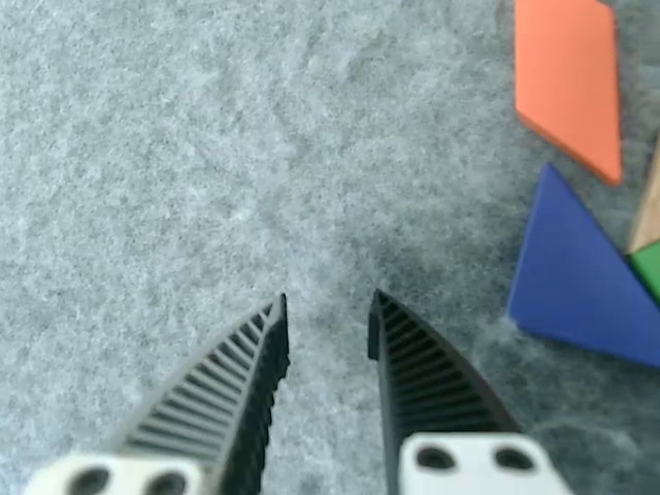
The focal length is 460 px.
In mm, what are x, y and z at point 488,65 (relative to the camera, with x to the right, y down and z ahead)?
(49, -57, 144)

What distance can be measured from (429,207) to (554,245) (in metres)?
0.037

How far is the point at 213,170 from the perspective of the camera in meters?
0.176

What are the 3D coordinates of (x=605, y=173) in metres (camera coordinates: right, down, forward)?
(0.073, -0.021, 0.124)

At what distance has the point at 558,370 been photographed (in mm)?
126

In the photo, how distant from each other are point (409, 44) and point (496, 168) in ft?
0.169

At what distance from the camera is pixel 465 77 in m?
0.146

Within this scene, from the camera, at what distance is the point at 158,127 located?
18.9 centimetres

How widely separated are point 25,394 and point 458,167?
0.199 meters

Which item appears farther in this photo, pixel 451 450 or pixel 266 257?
pixel 266 257

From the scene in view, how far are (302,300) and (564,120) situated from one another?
9.5 centimetres

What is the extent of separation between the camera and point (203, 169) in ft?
0.584

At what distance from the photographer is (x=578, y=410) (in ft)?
0.404

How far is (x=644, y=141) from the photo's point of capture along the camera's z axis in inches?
4.91

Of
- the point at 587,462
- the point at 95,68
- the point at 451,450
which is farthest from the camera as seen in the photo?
the point at 95,68

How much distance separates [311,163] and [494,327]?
0.080 meters

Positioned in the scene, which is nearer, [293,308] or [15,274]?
[293,308]

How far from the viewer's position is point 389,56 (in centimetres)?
15.6

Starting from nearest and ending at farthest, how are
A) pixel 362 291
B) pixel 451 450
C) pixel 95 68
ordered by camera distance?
pixel 451 450 → pixel 362 291 → pixel 95 68

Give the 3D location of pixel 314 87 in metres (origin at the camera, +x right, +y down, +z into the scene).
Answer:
(-0.005, -0.058, 0.165)

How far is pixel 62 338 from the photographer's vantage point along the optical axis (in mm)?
195

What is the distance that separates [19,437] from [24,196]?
106mm

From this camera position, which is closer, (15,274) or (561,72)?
(561,72)
